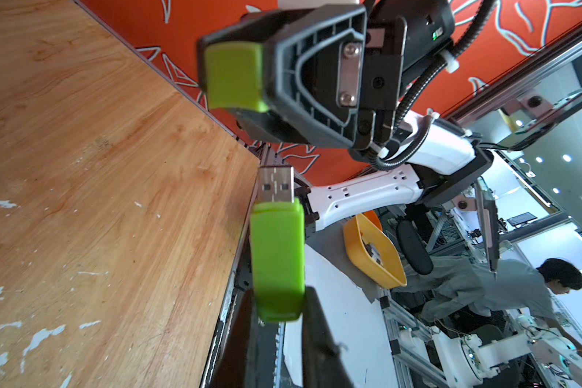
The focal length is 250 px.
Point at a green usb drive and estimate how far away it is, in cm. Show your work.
Position in the image: (278, 260)
Edges: (276, 166), (278, 321)
Size in pixels = √((278 - 276)² + (321 - 166)²) = 155 px
Physical size ≈ 5.4 cm
Distance = focal length × physical size / size in pixels = 250 × 5.4 / 155 = 8.7 cm
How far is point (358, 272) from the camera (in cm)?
72.7
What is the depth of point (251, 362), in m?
0.077
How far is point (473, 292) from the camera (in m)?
1.988
